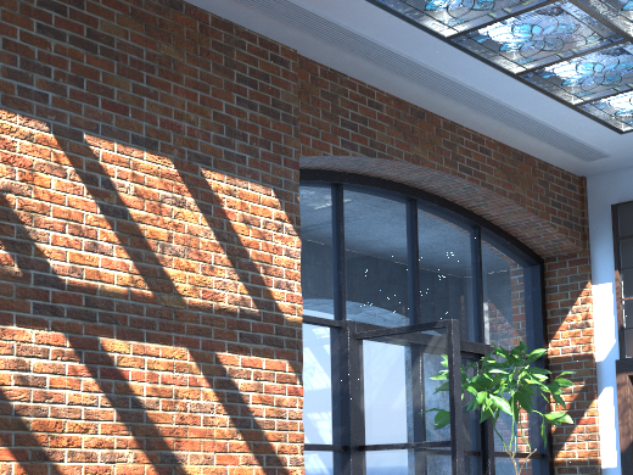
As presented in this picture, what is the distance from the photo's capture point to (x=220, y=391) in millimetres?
5580

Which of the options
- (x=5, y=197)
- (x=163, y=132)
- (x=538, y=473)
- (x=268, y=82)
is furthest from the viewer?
(x=538, y=473)

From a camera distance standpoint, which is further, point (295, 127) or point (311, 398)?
point (311, 398)

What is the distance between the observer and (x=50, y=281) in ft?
16.0

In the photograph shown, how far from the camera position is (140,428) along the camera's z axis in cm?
512

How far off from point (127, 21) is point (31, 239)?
1335 mm

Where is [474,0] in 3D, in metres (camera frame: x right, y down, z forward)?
(0.84, -1.26, 6.05)

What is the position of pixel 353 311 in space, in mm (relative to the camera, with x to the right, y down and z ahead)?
(251, 501, 7338)

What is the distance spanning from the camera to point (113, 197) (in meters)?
5.26

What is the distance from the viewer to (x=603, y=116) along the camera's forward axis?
7.88 meters

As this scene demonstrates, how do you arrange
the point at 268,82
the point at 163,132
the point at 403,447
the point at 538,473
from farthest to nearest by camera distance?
the point at 538,473 → the point at 403,447 → the point at 268,82 → the point at 163,132

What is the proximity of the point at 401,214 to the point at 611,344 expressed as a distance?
2.24 metres

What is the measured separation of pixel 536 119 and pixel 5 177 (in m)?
4.25

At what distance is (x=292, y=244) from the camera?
6.23 meters

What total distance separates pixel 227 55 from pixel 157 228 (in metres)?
1.18

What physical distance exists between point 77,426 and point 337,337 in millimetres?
2637

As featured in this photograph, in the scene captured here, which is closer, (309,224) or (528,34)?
(528,34)

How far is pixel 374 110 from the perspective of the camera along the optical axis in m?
7.12

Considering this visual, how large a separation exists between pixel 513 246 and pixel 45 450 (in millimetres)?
5216

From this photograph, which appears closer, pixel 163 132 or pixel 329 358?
pixel 163 132

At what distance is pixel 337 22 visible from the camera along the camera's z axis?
621 centimetres

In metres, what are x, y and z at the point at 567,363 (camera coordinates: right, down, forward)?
(2.08, 1.05, 9.00)

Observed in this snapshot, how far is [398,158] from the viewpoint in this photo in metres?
7.24
